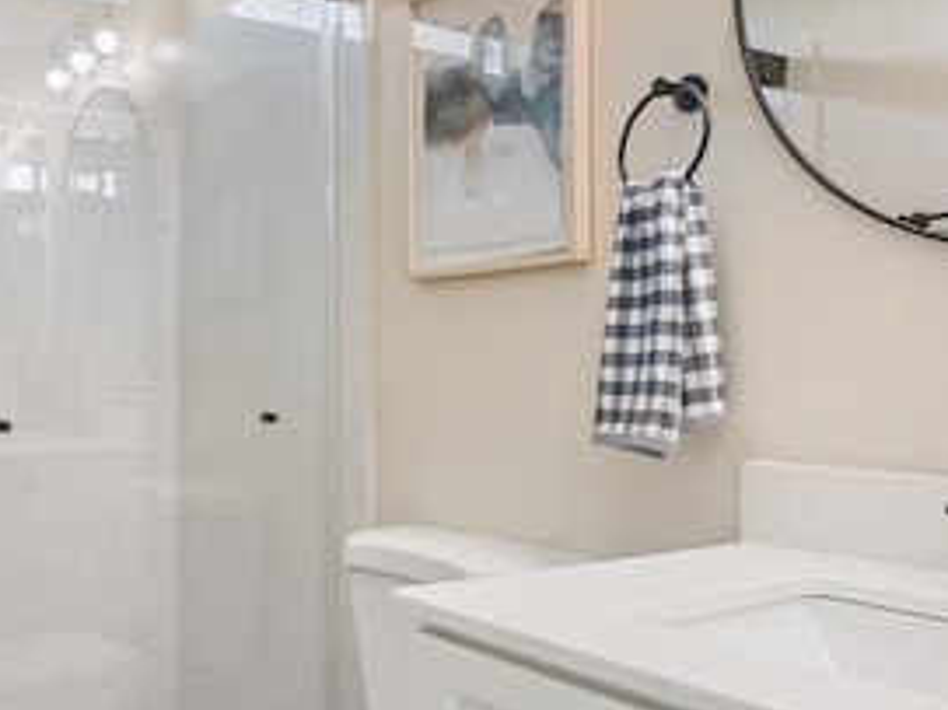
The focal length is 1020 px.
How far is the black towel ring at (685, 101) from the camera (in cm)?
140.4
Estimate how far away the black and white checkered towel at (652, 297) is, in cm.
135.4
